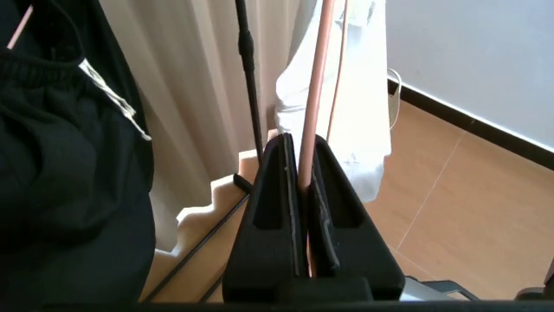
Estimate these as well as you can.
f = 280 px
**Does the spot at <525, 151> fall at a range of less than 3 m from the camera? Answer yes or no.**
Yes.

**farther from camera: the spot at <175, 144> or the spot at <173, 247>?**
The spot at <173, 247>.

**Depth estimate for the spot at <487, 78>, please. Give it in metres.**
Roughly 1.33 m.

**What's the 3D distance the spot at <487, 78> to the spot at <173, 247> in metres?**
Roughly 1.64 m.

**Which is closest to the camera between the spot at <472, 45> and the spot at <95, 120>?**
The spot at <95, 120>.

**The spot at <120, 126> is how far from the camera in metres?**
Roughly 0.49 m.

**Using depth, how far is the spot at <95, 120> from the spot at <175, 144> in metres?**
Roughly 0.49 m.

